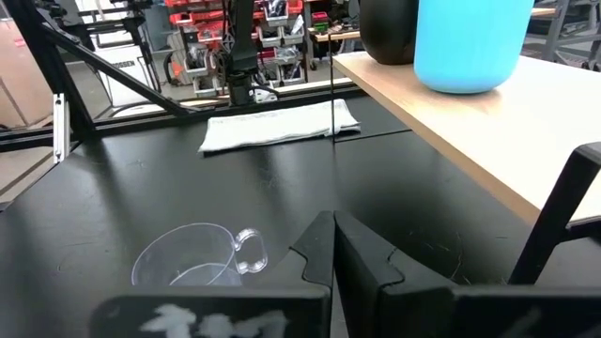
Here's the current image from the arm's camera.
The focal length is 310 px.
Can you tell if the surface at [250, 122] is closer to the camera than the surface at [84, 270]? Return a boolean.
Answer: False
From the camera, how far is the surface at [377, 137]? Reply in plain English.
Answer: About 21.4 inches.
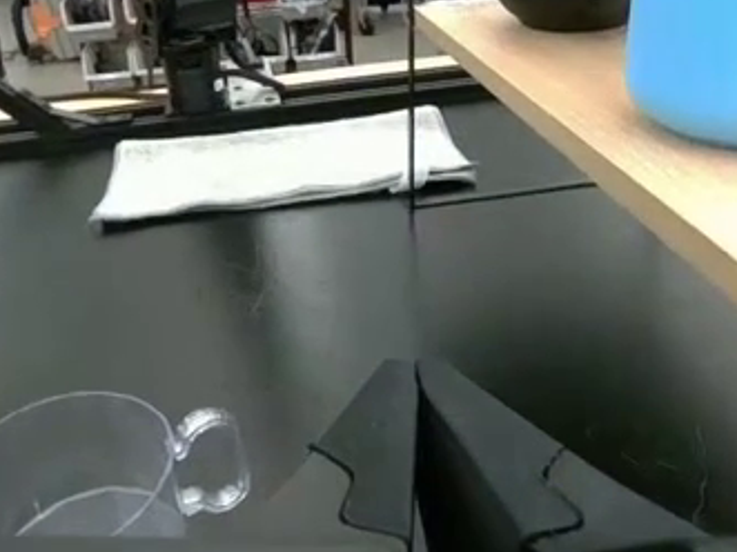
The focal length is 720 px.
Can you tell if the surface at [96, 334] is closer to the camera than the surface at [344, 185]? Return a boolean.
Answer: True
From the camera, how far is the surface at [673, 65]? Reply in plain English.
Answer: About 9.4 inches.
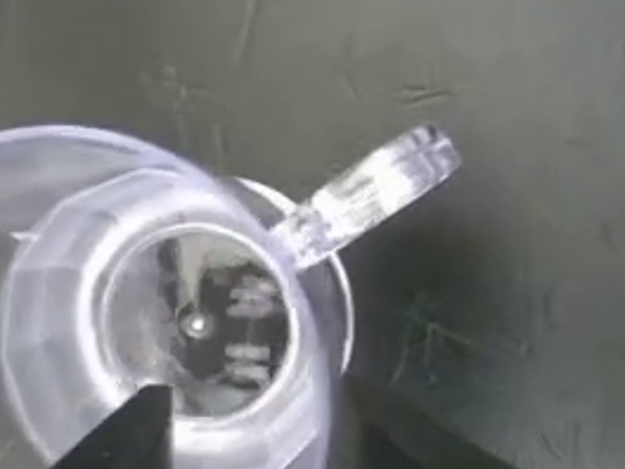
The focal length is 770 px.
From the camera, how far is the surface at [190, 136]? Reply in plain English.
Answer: About 7.2 inches.
